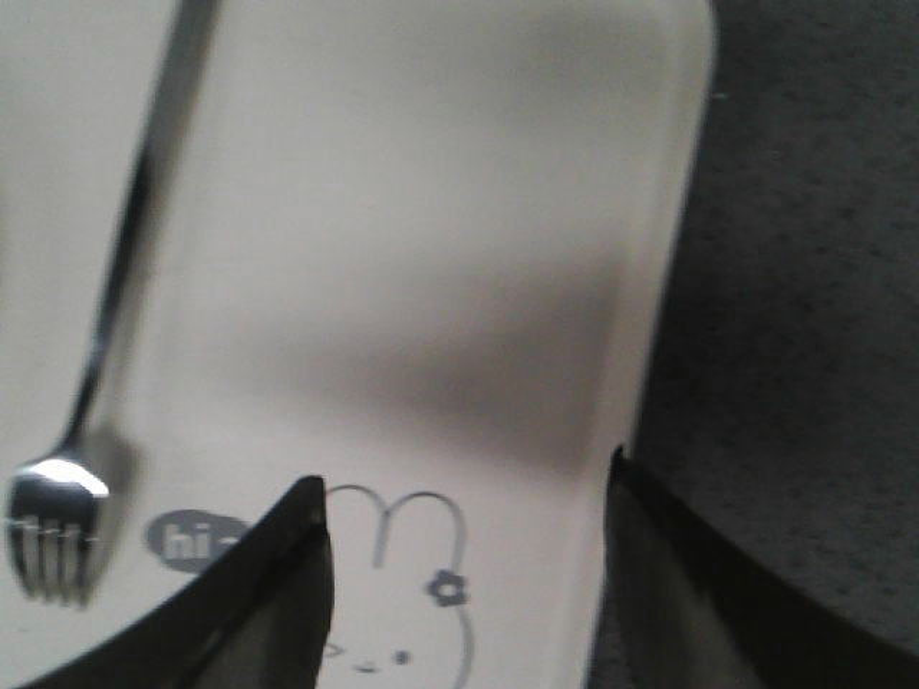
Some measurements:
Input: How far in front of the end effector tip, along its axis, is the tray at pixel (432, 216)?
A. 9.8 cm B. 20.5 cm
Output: A
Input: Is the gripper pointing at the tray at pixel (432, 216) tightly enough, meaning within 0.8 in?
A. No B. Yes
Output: A
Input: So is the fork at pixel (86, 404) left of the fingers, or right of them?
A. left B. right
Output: A
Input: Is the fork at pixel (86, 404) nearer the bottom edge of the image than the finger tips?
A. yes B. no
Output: B
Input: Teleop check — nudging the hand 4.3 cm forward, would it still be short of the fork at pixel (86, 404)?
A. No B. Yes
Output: B
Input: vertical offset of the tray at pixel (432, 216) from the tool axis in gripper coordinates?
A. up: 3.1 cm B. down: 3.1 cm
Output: A
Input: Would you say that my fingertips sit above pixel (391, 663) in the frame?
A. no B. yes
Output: B
